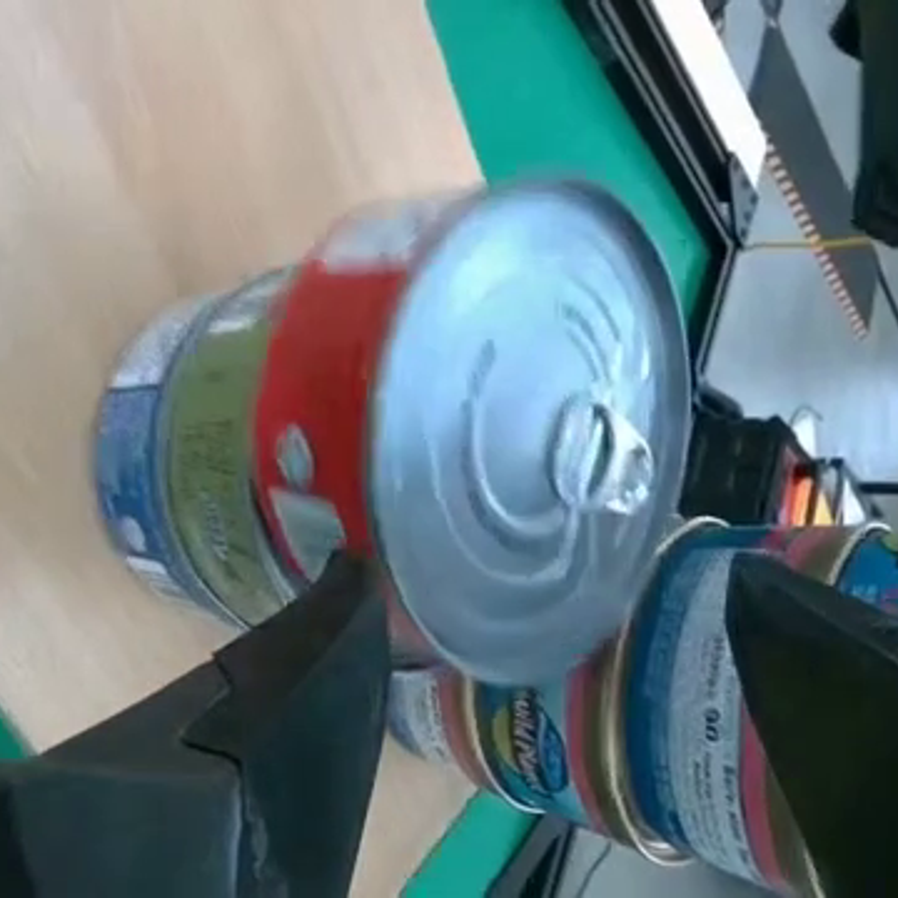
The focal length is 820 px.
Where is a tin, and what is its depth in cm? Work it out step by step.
Position in the image: (472, 422)
Endpoints: (472, 193), (472, 677)
Size in pixels = 677 - 193 = 484 px
Physical size ≈ 7.5 cm
Depth = focal length · physical size / size in pixels = 820 · 7.5 / 484 = 12.7 cm
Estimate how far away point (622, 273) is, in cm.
14.9
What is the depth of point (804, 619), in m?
0.086
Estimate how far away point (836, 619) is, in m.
0.083
